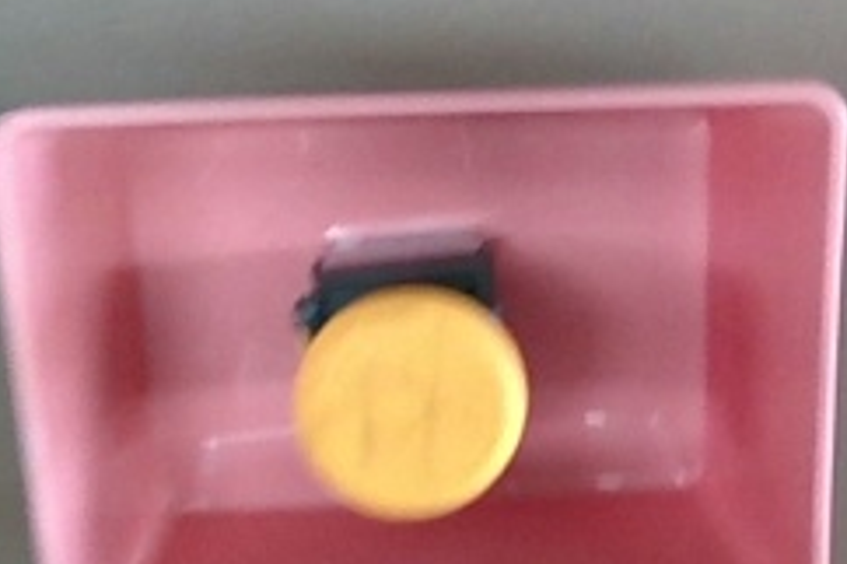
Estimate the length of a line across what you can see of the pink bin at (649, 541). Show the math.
Actual span ≈ 14.3 cm
Edges: (18, 410), (833, 373)
Span in pixels = sqrt((833 - 18)^2 + (410 - 373)^2) = 816 px
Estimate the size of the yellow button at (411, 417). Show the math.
Actual span ≈ 4.0 cm
Edges: (411, 285), (411, 516)
Span in pixels = 516 - 285 = 231 px
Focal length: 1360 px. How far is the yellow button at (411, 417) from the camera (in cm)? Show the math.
Distance = focal length * actual span / span in pixels = 1360 * 4.0 / 231 = 23.5 cm
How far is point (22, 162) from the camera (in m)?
0.224
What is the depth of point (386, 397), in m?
0.225
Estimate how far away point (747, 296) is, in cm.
28.2
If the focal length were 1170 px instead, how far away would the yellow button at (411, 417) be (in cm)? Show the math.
Distance = focal length * actual span / span in pixels = 1170 * 4.0 / 231 = 20.3 cm
